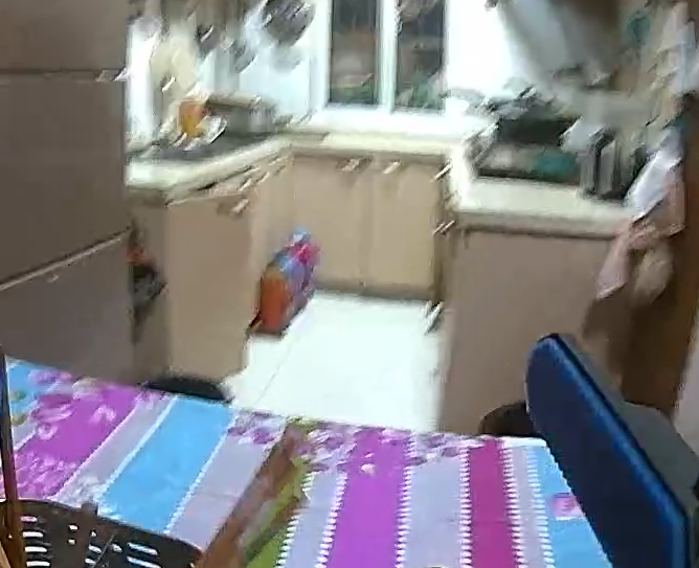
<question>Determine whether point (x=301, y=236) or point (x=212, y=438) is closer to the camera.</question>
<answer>point (x=212, y=438)</answer>
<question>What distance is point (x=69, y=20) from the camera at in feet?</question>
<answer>3.4 feet</answer>
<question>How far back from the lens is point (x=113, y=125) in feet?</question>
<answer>4.0 feet</answer>
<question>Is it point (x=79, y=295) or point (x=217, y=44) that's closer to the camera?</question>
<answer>point (x=79, y=295)</answer>
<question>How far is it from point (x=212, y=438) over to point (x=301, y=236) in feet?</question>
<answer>8.4 feet</answer>
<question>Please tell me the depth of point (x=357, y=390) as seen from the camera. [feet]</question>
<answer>7.7 feet</answer>
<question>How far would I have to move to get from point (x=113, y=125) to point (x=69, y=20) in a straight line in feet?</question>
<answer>0.9 feet</answer>
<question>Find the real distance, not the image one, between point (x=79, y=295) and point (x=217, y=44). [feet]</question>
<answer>8.1 feet</answer>
